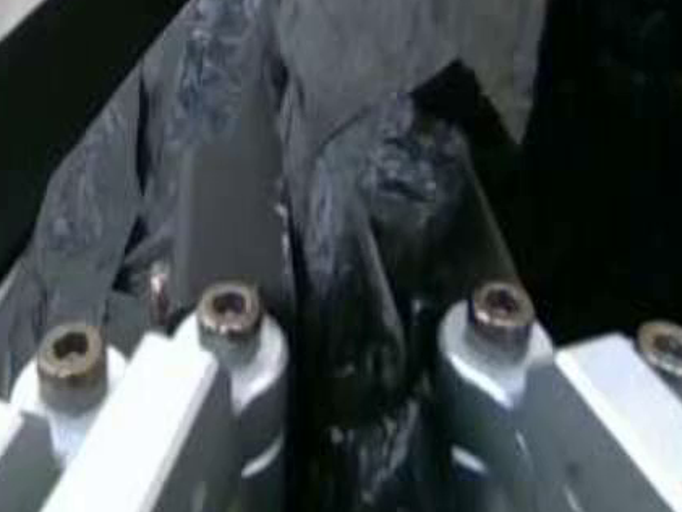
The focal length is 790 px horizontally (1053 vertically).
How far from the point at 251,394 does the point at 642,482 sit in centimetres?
4.0

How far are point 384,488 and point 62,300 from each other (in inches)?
2.14

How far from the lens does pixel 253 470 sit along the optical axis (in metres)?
0.09

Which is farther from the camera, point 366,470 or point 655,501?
point 366,470

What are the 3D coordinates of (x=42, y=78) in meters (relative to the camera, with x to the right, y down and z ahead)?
(-0.187, -0.083, 0.474)

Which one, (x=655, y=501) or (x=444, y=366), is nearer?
(x=655, y=501)

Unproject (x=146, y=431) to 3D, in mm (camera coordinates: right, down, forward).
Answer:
(-19, 13, 78)

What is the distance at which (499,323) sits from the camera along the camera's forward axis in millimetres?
97

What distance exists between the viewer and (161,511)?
0.241 feet

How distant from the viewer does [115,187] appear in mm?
131

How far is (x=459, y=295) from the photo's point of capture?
0.10 meters

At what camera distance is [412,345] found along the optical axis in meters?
0.10

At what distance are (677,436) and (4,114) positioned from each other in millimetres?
439

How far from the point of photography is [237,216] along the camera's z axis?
0.11m

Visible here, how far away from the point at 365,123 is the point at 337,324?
2.2 centimetres

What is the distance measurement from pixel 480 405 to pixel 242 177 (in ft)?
0.13

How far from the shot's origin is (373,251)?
103 mm

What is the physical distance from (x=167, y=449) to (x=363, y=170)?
1.69 inches

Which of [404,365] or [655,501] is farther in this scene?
[404,365]

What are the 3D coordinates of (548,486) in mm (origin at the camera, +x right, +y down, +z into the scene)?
(22, 18, 92)

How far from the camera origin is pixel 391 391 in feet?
0.33
